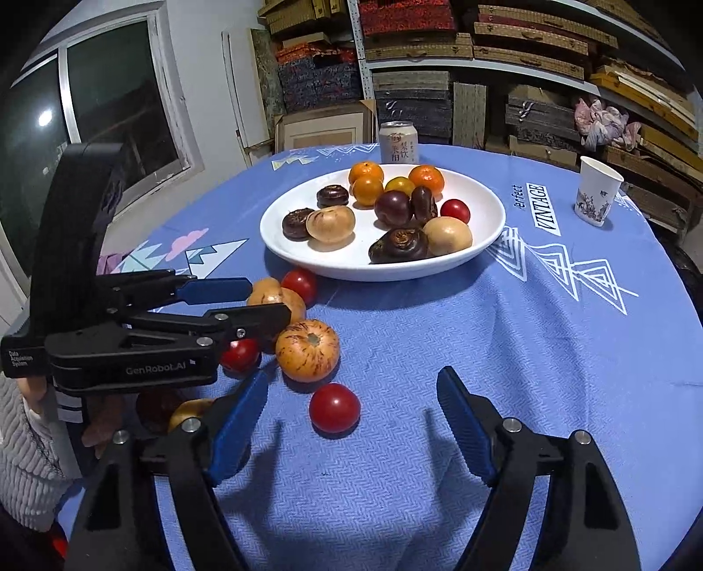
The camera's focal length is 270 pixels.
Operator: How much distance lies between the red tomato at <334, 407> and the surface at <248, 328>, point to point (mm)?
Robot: That's roughly 62 mm.
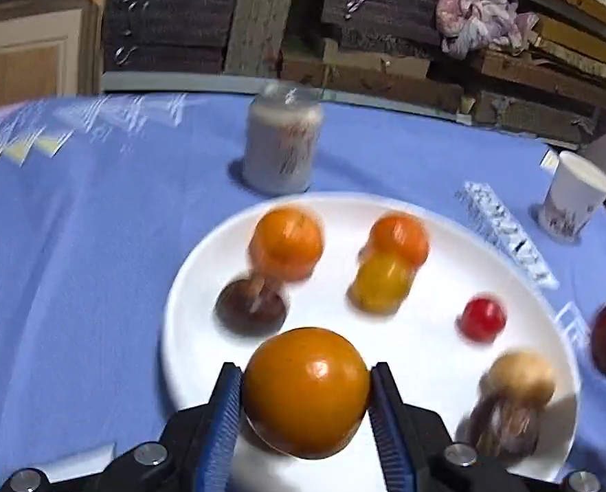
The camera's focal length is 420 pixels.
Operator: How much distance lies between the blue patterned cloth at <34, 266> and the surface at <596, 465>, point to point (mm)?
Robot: That's roughly 424 mm.
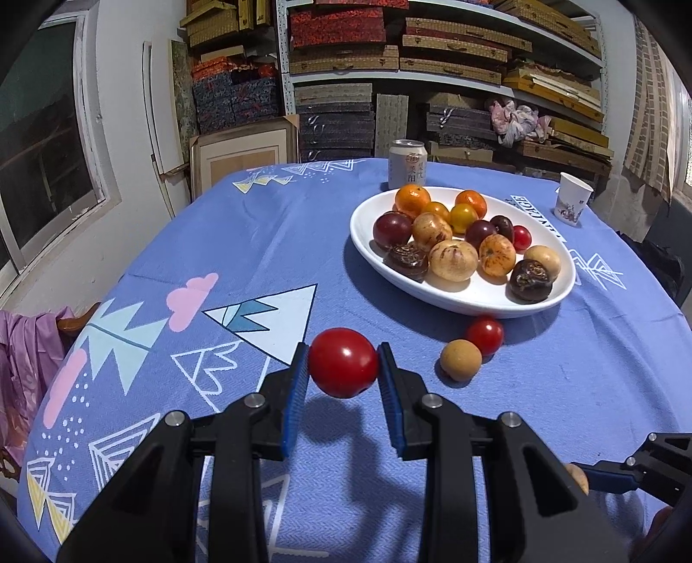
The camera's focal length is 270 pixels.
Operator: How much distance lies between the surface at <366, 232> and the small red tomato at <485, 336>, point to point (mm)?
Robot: That's roughly 172 mm.
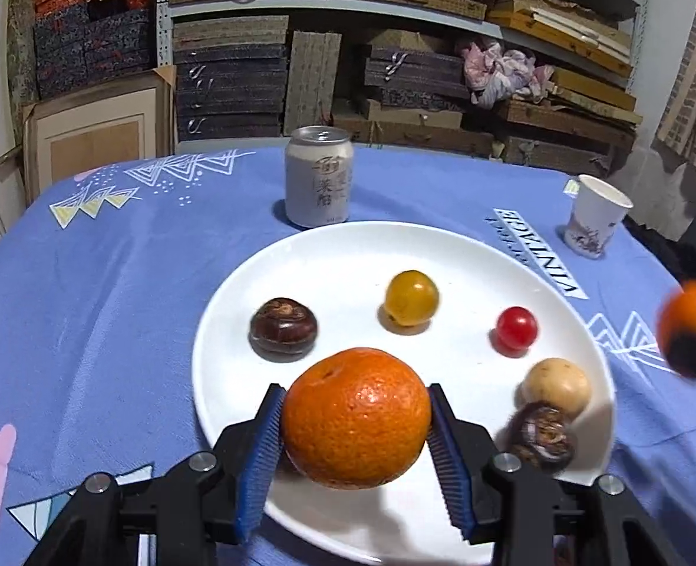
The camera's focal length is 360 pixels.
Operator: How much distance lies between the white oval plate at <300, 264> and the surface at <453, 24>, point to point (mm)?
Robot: That's roughly 1228 mm.
